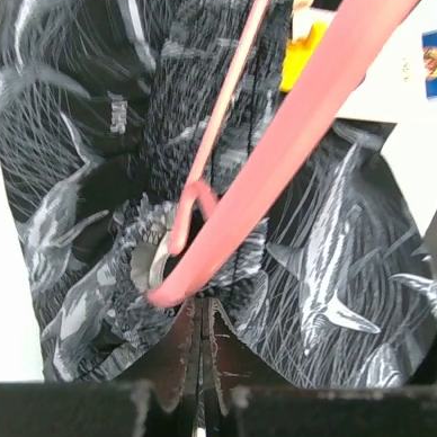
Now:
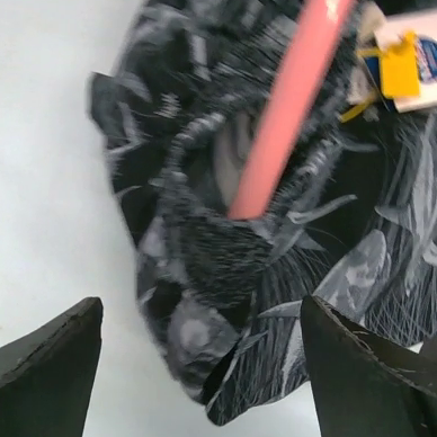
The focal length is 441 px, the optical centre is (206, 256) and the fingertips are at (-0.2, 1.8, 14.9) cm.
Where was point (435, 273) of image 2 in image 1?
[342, 333]
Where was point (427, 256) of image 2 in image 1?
[333, 316]
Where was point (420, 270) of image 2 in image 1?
[324, 330]
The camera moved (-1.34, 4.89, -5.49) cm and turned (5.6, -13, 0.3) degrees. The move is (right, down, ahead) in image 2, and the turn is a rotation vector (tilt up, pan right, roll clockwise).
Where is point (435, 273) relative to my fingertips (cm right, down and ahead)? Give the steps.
Same point in image 1: (342, 333)
Lens distortion: small
Corrected for the turn = (342, 333) rotated by (-5.6, 13, -0.3) degrees = (468, 388)
Shift in y = 388 - 273 = 115 px
Pixels from centre = 388 - 256 = 132 px
Depth = (focal length * move down - pixels from centre * move ahead) / shift = (441 * 4.89 - 132 * (-5.49)) / 115 = (2156.49 - (-724.68)) / 115 = 2881.17 / 115 = 25.1 cm
Right of the camera = (x - centre x) * depth / focal length = (435 - 206) * 25.1 / 441 = 13.0 cm
Down from the camera = (y - centre y) * depth / focal length = (273 - 256) * 25.1 / 441 = 1.0 cm
From the fingertips = (right, down, depth) - fingertips = (13.0, 1.0, 25.1) - (-0.2, 1.8, 14.9) = (13.2, -0.8, 10.2) cm
Would closing now pinch that exact spot? no
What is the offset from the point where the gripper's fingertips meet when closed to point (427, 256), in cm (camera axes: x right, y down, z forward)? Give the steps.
Same point in image 1: (333, 316)
Lens distortion: small
Corrected for the turn = (333, 316) rotated by (-5.6, 13, -0.3) degrees = (456, 368)
Shift in y = 368 - 256 = 112 px
Pixels from centre = 368 - 256 = 112 px
Depth = (focal length * move down - pixels from centre * move ahead) / shift = (441 * 4.89 - 112 * (-5.49)) / 112 = (2156.49 - (-614.88)) / 112 = 2771.37 / 112 = 24.7 cm
Right of the camera = (x - centre x) * depth / focal length = (427 - 206) * 24.7 / 441 = 12.4 cm
Down from the camera = (y - centre y) * depth / focal length = (256 - 256) * 24.7 / 441 = 0.0 cm
From the fingertips = (right, down, depth) - fingertips = (12.4, 0.0, 24.7) - (-0.2, 1.8, 14.9) = (12.6, -1.8, 9.8) cm
Would closing now pinch that exact spot? no
